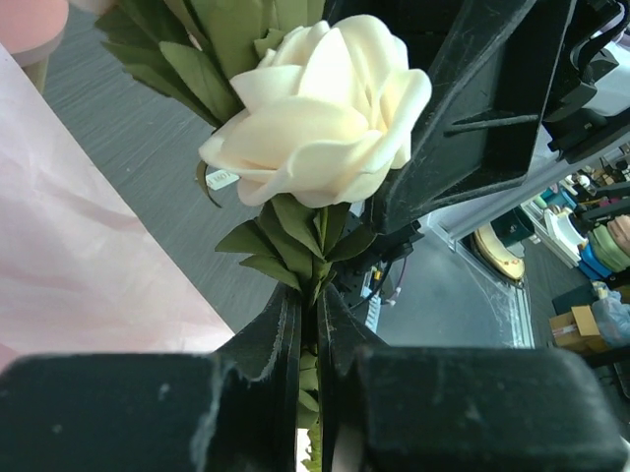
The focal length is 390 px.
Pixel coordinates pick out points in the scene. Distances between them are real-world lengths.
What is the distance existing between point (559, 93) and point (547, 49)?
0.138 meters

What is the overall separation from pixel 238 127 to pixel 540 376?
6.8cm

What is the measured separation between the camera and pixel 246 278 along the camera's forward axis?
50.4 cm

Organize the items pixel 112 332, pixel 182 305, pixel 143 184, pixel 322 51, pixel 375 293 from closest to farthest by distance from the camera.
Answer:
pixel 322 51
pixel 112 332
pixel 182 305
pixel 143 184
pixel 375 293

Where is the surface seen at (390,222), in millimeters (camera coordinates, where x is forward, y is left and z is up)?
(106, -20, 4)

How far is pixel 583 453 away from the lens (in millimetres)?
29

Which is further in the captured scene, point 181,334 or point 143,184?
point 143,184

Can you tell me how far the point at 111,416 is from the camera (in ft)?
0.099

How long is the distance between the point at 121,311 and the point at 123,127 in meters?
0.284

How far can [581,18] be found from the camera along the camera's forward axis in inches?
8.53

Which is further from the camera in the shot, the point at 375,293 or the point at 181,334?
the point at 375,293

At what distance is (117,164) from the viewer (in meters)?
0.471

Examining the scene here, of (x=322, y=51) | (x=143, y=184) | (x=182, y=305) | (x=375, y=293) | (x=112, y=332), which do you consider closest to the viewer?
(x=322, y=51)

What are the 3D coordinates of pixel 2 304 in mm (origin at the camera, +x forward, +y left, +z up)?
(274, 225, -48)

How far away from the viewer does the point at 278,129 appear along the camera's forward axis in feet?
0.254

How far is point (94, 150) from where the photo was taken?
46.1 cm

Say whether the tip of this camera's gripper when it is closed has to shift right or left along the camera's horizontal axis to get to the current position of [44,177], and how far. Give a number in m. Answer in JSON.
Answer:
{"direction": "left", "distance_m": 0.182}

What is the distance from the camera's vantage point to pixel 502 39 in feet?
0.360

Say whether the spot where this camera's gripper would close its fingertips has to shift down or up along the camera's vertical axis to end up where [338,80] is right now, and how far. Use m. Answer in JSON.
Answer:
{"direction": "up", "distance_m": 0.051}

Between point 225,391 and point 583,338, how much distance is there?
11.073 feet

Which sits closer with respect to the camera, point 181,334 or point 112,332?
point 112,332

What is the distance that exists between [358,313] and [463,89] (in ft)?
1.675

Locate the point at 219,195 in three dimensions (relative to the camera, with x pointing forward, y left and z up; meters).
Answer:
(0.546, 0.138, 0.061)

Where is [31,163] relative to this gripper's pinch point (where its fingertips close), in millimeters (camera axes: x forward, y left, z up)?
(105, 186, 68)

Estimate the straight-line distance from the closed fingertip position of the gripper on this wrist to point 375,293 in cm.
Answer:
47.8

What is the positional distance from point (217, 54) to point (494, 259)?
0.960m

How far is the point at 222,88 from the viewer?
0.083 m
